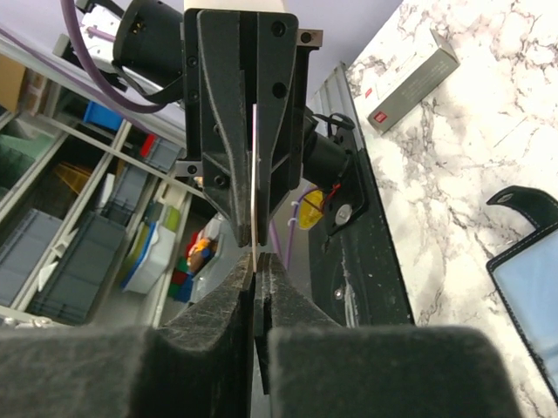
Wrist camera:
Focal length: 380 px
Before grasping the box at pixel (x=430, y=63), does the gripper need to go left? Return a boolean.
false

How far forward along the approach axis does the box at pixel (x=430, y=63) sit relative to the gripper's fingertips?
around 29.7 cm

